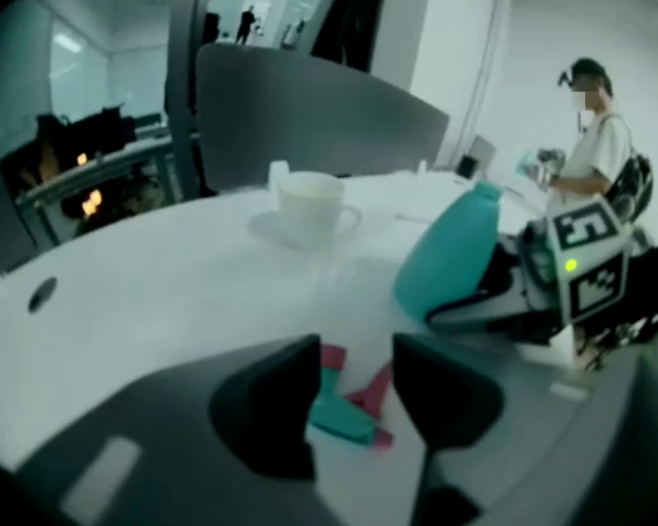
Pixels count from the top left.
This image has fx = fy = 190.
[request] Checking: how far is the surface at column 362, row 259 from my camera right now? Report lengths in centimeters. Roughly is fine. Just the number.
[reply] 24
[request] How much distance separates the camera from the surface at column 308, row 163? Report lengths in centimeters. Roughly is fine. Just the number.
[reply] 36
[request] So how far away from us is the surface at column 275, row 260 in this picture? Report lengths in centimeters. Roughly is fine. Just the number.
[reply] 23
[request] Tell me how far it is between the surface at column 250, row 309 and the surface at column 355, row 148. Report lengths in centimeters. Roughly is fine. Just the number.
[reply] 41
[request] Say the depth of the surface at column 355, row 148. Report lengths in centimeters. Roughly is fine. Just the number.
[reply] 40
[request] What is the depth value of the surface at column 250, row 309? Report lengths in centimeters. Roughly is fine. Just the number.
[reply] 18
